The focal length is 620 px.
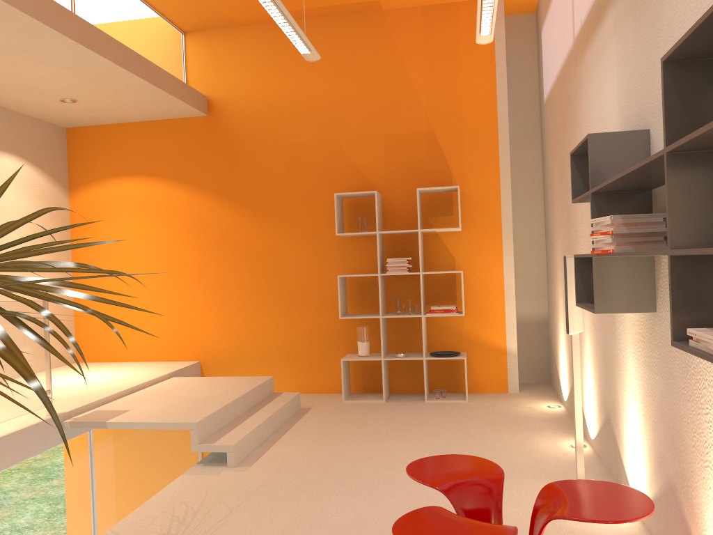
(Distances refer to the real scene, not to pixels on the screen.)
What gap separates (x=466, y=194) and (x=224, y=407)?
3.08 meters

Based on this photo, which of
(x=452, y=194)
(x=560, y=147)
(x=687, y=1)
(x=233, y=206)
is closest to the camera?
(x=687, y=1)

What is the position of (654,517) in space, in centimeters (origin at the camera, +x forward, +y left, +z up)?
(282, -136, -114)

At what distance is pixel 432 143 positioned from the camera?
241 inches

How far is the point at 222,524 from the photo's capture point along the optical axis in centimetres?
319

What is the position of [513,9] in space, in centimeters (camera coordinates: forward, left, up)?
(631, -160, 263)

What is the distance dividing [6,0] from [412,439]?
3911mm

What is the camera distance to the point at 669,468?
257 centimetres

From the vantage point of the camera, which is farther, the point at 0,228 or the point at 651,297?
the point at 651,297

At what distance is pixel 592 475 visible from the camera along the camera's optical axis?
369cm

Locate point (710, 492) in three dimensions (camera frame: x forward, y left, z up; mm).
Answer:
(2128, -1220, -774)

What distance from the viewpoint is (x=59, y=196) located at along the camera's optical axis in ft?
21.9

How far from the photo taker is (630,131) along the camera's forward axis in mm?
2669

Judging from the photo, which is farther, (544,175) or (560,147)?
(544,175)

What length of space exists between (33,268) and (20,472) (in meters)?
2.55

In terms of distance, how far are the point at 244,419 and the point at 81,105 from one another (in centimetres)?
347

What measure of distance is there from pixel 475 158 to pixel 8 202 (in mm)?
4522

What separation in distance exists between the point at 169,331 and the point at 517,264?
3.77 metres

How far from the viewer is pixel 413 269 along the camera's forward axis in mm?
6169

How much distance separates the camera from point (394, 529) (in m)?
2.00

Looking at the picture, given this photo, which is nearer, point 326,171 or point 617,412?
point 617,412

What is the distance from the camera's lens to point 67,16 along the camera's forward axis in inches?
167

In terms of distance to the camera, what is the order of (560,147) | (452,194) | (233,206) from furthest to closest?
(233,206)
(452,194)
(560,147)
